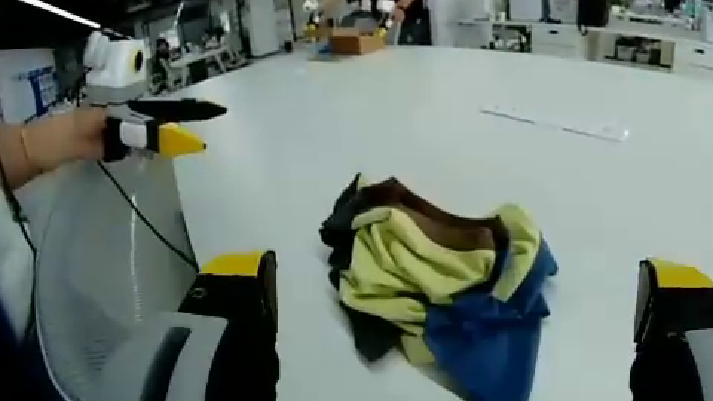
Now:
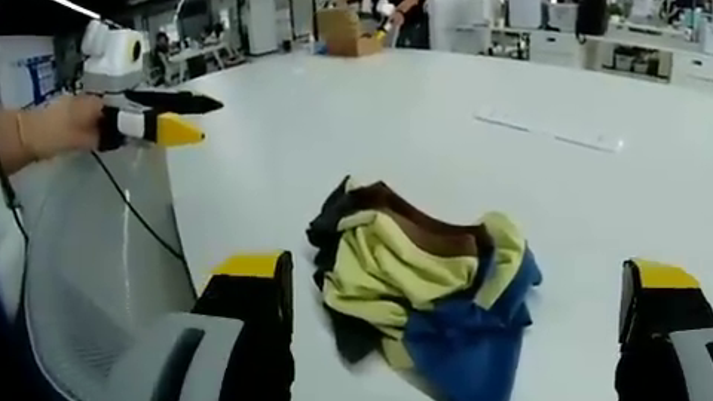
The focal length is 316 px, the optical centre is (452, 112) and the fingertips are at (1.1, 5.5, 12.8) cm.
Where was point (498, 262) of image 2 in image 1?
[514, 253]
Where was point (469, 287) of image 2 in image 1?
[487, 280]
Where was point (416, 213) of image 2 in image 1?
[430, 208]
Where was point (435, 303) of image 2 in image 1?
[454, 298]
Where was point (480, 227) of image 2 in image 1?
[495, 220]
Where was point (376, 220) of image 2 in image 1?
[391, 216]
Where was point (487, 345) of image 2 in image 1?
[506, 337]
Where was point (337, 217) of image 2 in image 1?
[351, 215]
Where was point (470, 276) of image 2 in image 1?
[487, 270]
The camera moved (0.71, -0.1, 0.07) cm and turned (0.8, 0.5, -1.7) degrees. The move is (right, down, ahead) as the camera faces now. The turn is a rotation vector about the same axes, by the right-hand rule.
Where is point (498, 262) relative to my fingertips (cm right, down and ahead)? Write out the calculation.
In image 1: (514, 253)
Lens distortion: too large to triangulate
Depth by eye ≈ 22.8 cm
Right of the camera ≈ 3.6 cm
Down from the camera ≈ 11.9 cm
From the fingertips = (right, down, depth) - fingertips = (3.6, 11.9, 22.8) - (1.1, 5.5, 12.8) = (2.5, 6.4, 10.0) cm
If I closed now, would that point be between the fingertips? no
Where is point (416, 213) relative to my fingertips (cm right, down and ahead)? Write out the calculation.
In image 1: (430, 208)
Lens distortion: small
Without the rotation = (430, 208) rotated by (-0.8, -0.5, 1.7) degrees = (424, 212)
Shift in x = 424 - 416 = 8 px, too small to triangulate
Depth by eye ≈ 27.8 cm
Right of the camera ≈ -3.3 cm
Down from the camera ≈ 9.3 cm
From the fingertips = (right, down, depth) - fingertips = (-3.3, 9.3, 27.8) - (1.1, 5.5, 12.8) = (-4.4, 3.8, 15.0) cm
If I closed now, would that point be between the fingertips? no
